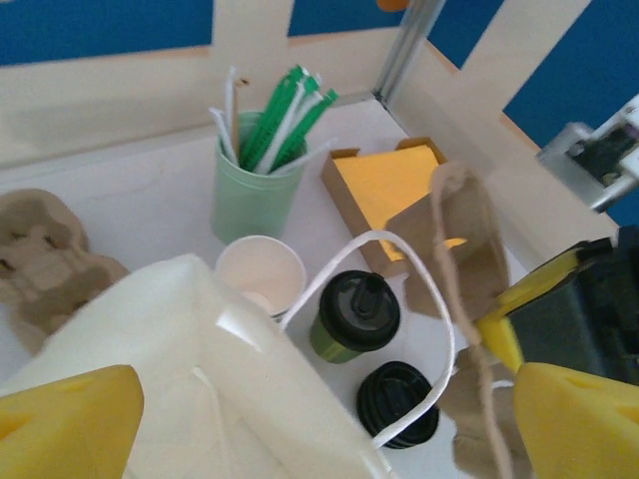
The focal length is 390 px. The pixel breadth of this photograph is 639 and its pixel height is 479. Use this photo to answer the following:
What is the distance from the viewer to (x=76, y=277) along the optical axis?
391 millimetres

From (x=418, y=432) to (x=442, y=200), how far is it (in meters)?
0.293

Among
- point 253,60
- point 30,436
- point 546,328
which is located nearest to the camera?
point 30,436

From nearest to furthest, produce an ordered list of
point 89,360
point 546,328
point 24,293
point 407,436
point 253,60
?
point 546,328
point 89,360
point 24,293
point 407,436
point 253,60

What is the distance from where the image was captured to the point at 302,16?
1.981 ft

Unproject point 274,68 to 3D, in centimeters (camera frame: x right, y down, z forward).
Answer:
(-7.7, -28.6, 65.5)

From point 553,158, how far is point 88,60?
527 mm

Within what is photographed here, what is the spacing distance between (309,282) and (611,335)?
391 mm

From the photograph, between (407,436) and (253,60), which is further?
(253,60)

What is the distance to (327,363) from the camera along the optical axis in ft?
1.587

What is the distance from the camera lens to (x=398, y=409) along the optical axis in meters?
0.446

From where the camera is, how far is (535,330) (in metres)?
0.193

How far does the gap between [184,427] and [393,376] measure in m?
0.238

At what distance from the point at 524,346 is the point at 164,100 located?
1.904 feet

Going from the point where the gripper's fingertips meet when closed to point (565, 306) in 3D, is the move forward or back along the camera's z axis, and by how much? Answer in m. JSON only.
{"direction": "forward", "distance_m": 0.087}

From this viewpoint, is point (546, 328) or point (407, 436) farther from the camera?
point (407, 436)

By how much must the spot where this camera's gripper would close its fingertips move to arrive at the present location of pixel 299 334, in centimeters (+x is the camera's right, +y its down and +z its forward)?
(-2.8, 8.6, 40.0)

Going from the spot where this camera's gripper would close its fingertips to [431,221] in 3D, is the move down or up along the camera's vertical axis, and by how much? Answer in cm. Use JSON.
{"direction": "up", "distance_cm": 4.4}

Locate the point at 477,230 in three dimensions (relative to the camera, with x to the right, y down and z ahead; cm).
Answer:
(10.7, -0.6, 26.7)

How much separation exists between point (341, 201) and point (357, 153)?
0.312 feet

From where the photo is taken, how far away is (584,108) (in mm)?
577

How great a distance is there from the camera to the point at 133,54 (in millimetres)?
506

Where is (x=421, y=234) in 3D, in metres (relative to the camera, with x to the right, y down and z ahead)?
(0.056, -0.003, 0.217)

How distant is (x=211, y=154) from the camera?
616mm

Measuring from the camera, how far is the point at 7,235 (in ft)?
1.368

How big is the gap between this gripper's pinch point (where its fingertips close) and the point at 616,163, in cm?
16.6

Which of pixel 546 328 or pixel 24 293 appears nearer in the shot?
pixel 546 328
